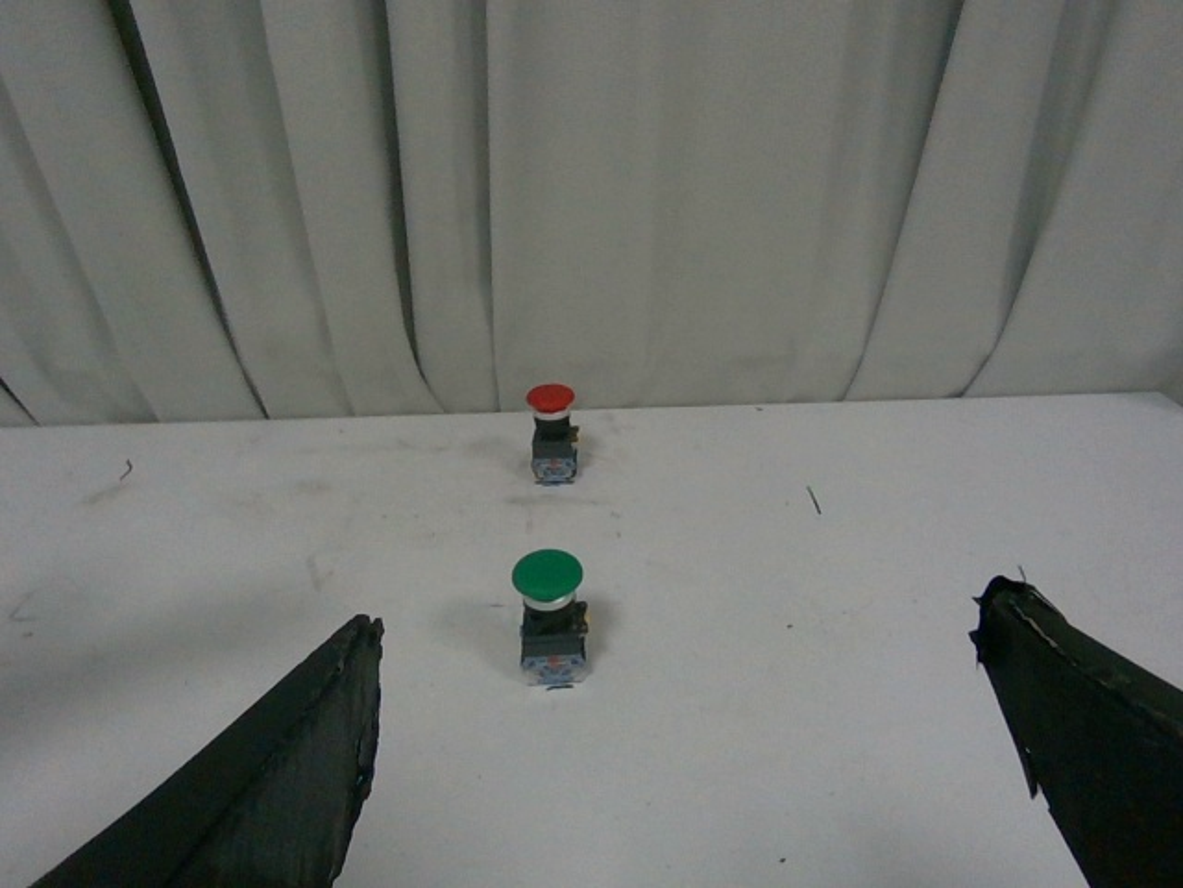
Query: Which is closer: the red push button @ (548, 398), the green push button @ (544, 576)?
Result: The green push button.
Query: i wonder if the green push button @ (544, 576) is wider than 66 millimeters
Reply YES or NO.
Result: NO.
